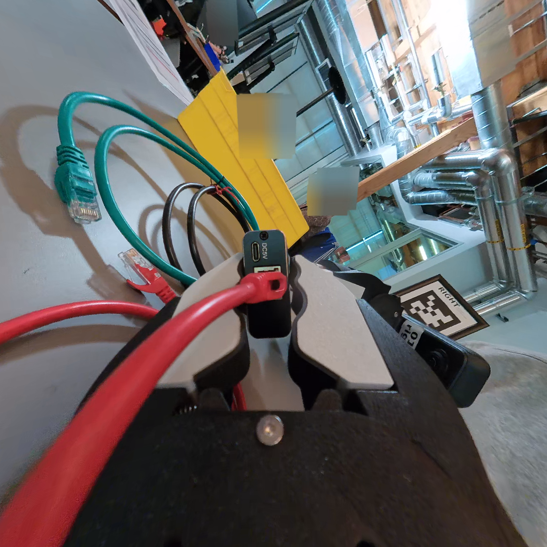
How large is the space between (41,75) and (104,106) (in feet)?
0.174

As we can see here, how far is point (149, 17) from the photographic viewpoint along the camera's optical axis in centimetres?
224.9

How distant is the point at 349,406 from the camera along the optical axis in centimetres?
6.4

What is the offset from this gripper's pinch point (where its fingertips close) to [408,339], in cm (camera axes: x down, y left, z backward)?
(7.5, -13.5, -8.3)

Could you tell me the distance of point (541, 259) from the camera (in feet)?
8.594

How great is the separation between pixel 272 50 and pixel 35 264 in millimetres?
1507

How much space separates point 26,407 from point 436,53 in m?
3.425

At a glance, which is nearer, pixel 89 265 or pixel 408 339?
pixel 89 265

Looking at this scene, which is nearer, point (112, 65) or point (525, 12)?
point (112, 65)

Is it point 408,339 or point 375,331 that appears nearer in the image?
point 375,331

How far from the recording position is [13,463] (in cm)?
6.6

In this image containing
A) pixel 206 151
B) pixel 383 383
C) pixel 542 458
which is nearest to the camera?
pixel 383 383

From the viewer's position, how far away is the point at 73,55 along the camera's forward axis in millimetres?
196

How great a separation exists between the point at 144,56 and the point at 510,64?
2.951 metres

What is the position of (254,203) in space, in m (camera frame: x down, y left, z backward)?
(-0.127, 0.034, -0.416)

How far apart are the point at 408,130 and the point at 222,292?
14.971 feet

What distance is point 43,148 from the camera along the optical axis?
0.127 m

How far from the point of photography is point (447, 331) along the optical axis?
0.842 m

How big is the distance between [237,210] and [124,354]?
23.2cm

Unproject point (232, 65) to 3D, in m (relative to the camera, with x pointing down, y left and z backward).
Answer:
(-3.662, 0.731, -4.049)

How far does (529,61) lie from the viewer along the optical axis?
2.239m

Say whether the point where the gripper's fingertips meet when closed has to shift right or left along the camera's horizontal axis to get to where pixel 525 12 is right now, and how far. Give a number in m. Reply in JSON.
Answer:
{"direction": "right", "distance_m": 2.055}

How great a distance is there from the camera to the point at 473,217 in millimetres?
3045

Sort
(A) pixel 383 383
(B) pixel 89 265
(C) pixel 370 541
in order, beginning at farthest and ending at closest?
(B) pixel 89 265
(A) pixel 383 383
(C) pixel 370 541

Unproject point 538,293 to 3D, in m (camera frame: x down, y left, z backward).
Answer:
(0.226, -2.946, -2.550)

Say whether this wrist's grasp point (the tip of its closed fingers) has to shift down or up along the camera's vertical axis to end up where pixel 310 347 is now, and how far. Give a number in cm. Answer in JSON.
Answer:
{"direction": "down", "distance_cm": 3.3}

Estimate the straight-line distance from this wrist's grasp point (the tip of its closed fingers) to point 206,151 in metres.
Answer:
0.336
